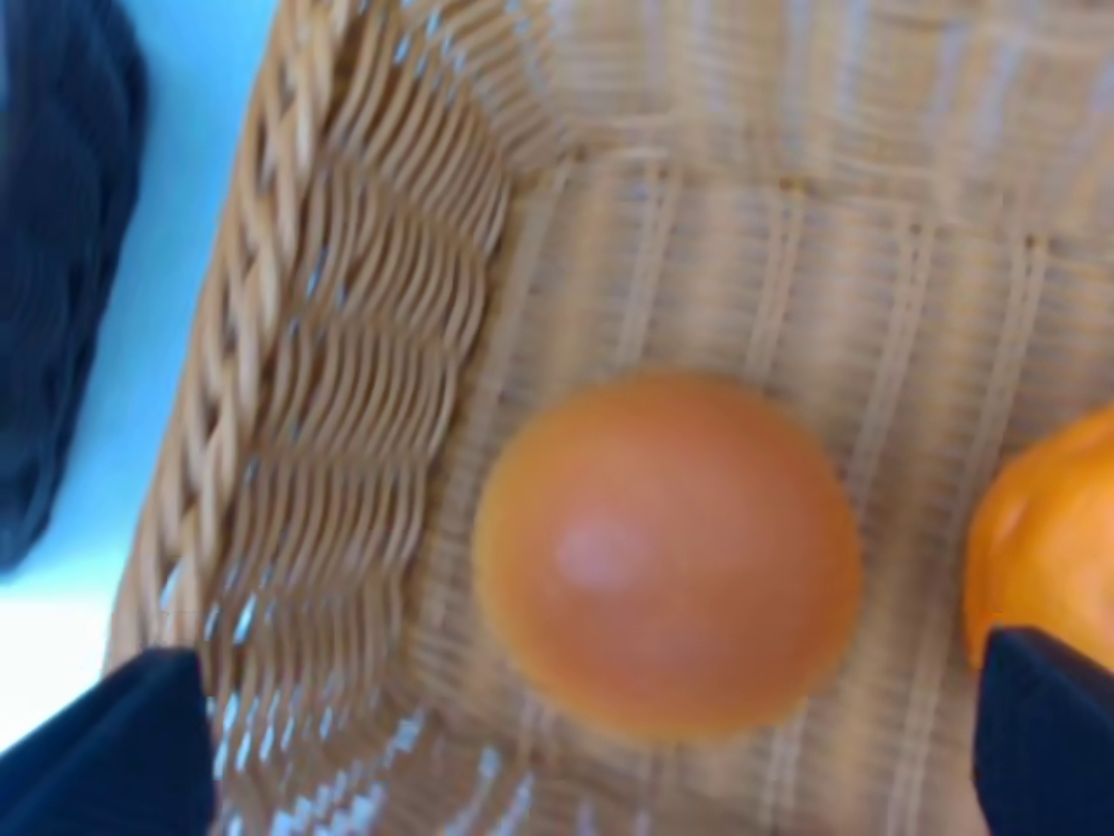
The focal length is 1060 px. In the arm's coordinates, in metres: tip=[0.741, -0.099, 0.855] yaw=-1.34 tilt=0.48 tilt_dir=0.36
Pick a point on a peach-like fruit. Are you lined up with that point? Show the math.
Peach-like fruit: pixel (667, 556)
Going straight down, the gripper lands at: (587, 623)
Error right in the image ≈ 0.013 m
Error up in the image ≈ 0.011 m
Image right, in the arm's axes = (cos(yaw), sin(yaw)) = (cos(-1.34), sin(-1.34)) = (0.229, -0.973)
Image up, in the arm's axes = (-sin(yaw), cos(yaw)) = (0.973, 0.229)
Move = error right * image right + error up * image up = 0.013 * (0.229, -0.973) + 0.011 * (0.973, 0.229) = (0.014, -0.010) m
New position = tip + move = (0.741, -0.099) + (0.014, -0.010) = (0.755, -0.109) m
Length of the move = sqrt(0.014^2 + (-0.010)^2) = 0.017 m
Lined up (within 0.02 m)? 0.017 < 0.02, so yes
